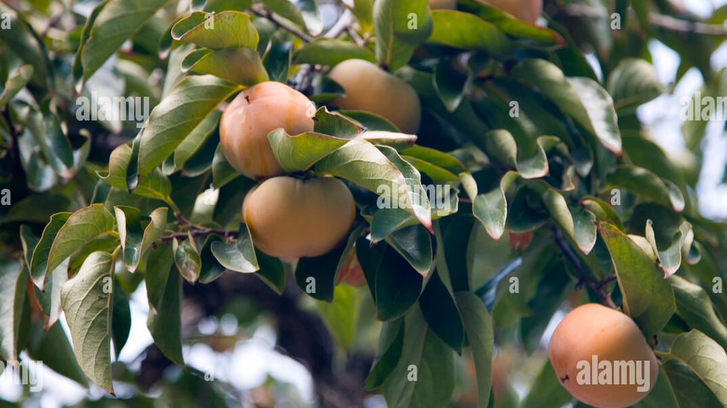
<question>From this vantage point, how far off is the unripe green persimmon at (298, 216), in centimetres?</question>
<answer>71.6 centimetres</answer>
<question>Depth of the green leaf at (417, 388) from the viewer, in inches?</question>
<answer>32.0 inches</answer>
